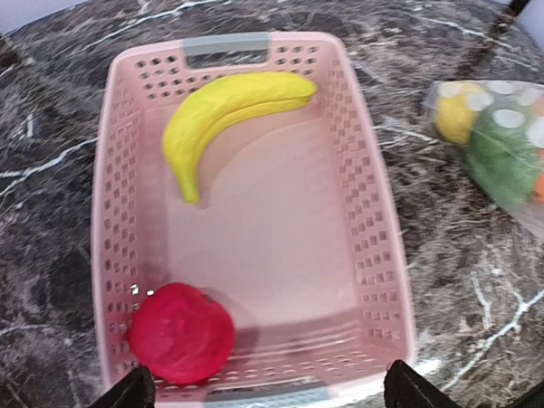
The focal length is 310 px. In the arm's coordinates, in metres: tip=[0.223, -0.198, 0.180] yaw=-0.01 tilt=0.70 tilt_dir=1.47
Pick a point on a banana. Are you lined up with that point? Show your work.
Banana: pixel (232, 99)
Spot straight below the gripper: (254, 335)
Offset right in the image: about -0.020 m
Offset up in the image: about 0.191 m
Image right, in the arm's axes = (cos(yaw), sin(yaw)) = (cos(-0.01), sin(-0.01)) = (1.000, -0.010)
Image up, in the arm's axes = (-sin(yaw), cos(yaw)) = (0.010, 1.000)
Move = offset right * image right + offset up * image up = -0.020 * (1.000, -0.010) + 0.191 * (0.010, 1.000) = (-0.018, 0.191) m
Target = tip + move = (0.223, -0.198) + (-0.018, 0.191) = (0.205, -0.007) m
Distance to move = sqrt((-0.018)^2 + 0.191^2) = 0.192 m
Lined up (within 0.02 m)? 0.192 >= 0.02, so no
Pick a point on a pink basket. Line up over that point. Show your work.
Pink basket: pixel (291, 240)
Spot straight below the gripper: (254, 335)
Offset right in the image: about 0.034 m
Offset up in the image: about 0.085 m
Image right, in the arm's axes = (cos(yaw), sin(yaw)) = (cos(-0.01), sin(-0.01)) = (1.000, -0.010)
Image up, in the arm's axes = (-sin(yaw), cos(yaw)) = (0.010, 1.000)
Move = offset right * image right + offset up * image up = 0.034 * (1.000, -0.010) + 0.085 * (0.010, 1.000) = (0.035, 0.085) m
Target = tip + move = (0.223, -0.198) + (0.035, 0.085) = (0.258, -0.113) m
Distance to move = sqrt(0.035^2 + 0.085^2) = 0.092 m
Lined up before the move (within 0.02 m)? 0.092 >= 0.02, so no
